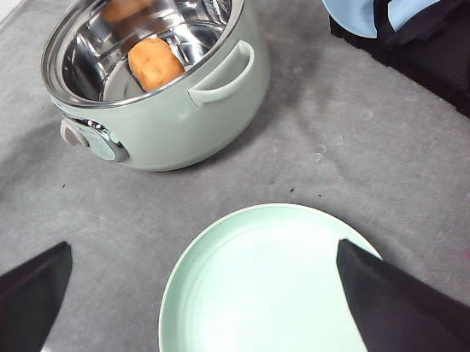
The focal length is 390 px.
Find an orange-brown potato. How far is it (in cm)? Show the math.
Position in the image: (155, 65)
Opposite edges: (135, 74), (170, 51)
Size in the image = sqrt((170 - 135)^2 + (74 - 51)^2) = 42 px
Real size: about 4.8 cm
Distance from the camera = focal length * real size / size in the image = 390 * 4.8 / 42 = 44.6 cm
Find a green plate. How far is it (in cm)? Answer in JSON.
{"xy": [255, 298], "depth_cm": 34.4}
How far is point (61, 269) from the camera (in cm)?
11.3
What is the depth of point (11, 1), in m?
0.87
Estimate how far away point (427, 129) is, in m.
0.38
